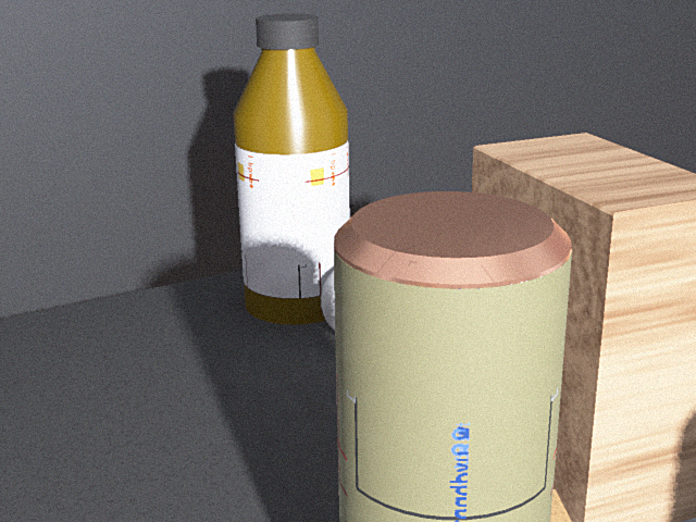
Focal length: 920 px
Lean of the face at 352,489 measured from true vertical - 0 deg
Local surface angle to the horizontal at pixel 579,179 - 0 deg
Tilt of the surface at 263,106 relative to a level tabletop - 63 deg
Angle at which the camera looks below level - 22 deg
